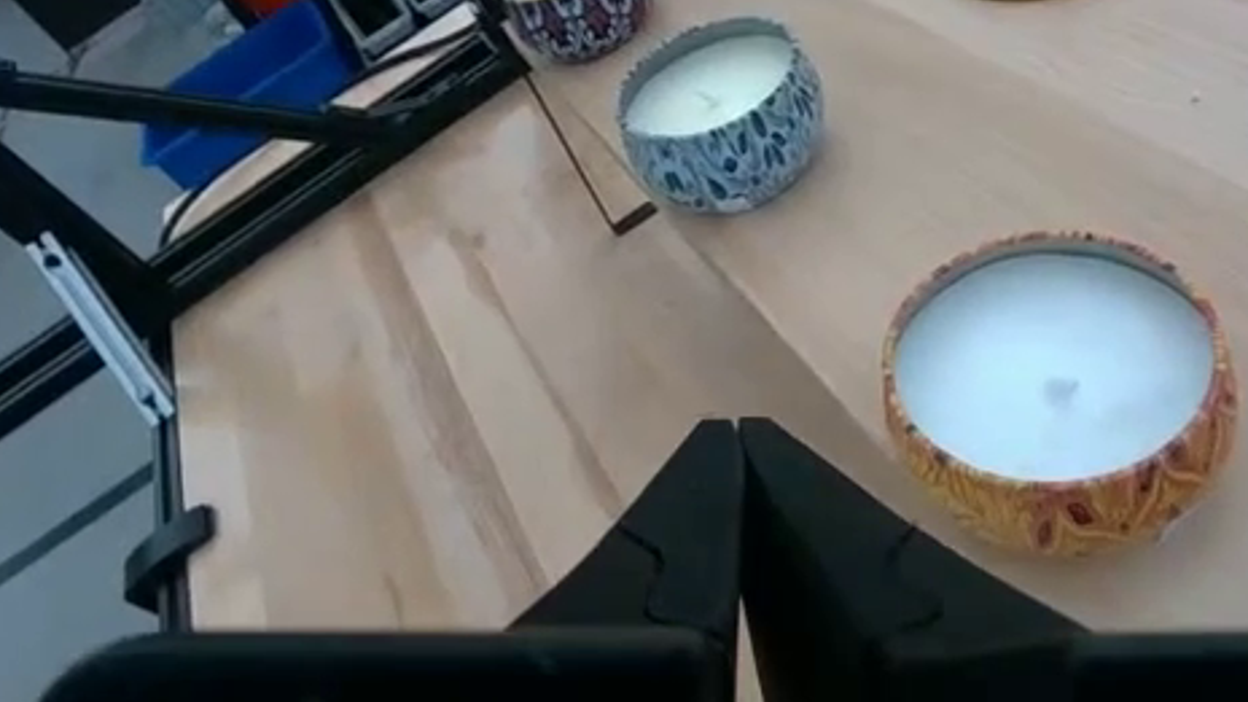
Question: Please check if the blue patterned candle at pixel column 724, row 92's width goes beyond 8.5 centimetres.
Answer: no

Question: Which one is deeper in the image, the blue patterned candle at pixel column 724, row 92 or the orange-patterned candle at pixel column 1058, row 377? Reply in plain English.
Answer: The blue patterned candle, I'd say.

